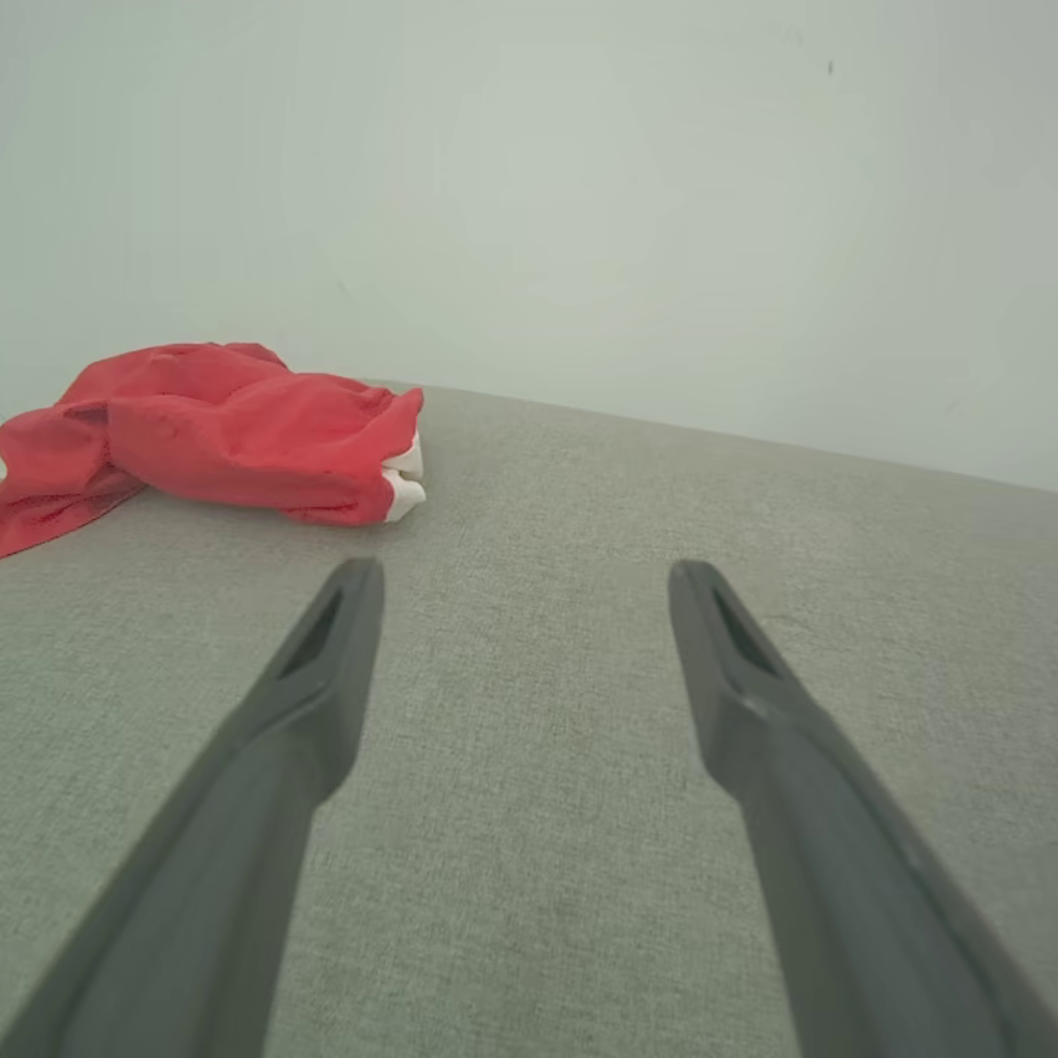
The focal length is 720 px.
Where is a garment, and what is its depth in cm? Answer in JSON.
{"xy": [196, 420], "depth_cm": 31.7}
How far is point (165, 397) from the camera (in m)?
0.328
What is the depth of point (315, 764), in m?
0.081
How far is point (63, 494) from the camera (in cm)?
34.9
